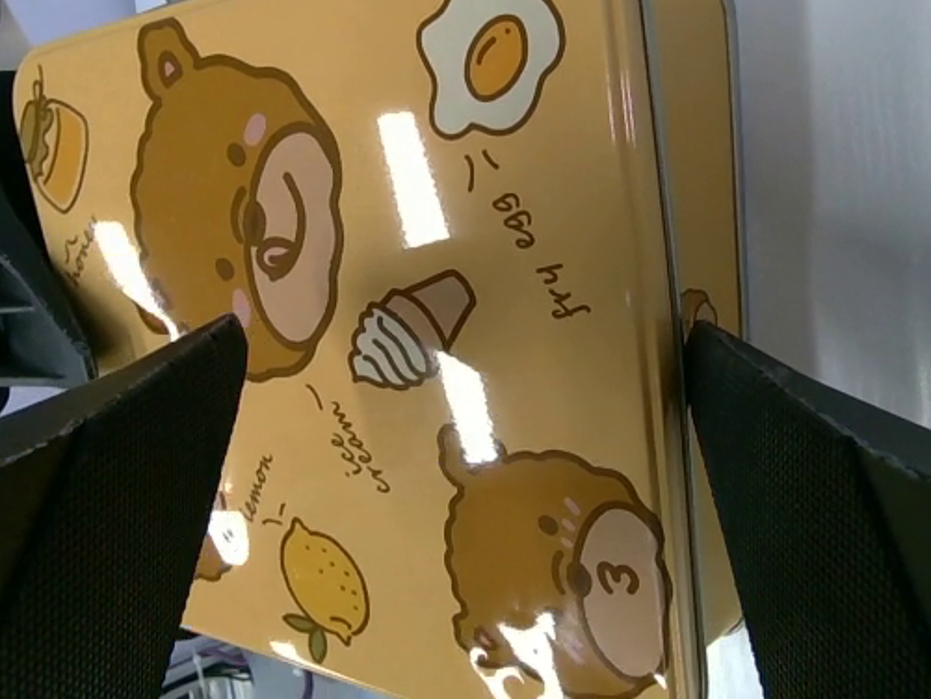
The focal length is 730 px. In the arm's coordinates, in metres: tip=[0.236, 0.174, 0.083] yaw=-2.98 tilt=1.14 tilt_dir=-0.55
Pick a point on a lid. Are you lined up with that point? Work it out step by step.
Lid: at (381, 155)
Going straight down, the gripper lands at: (462, 339)
Gap right in the image ≈ -0.015 m
Gap up in the image ≈ 0.037 m
Image right, in the arm's axes = (cos(yaw), sin(yaw)) = (cos(-2.98), sin(-2.98)) = (-0.987, -0.161)
Image up, in the arm's axes = (-sin(yaw), cos(yaw)) = (0.161, -0.987)
Move = gap right × image right + gap up × image up = -0.015 × (-0.987, -0.161) + 0.037 × (0.161, -0.987) = (0.021, -0.034) m
Target = tip + move = (0.236, 0.174) + (0.021, -0.034) = (0.257, 0.140) m
Distance to move = √(0.021² + (-0.034)²) = 0.040 m
Lined up (within 0.02 m)? 0.040 ≥ 0.02, so no
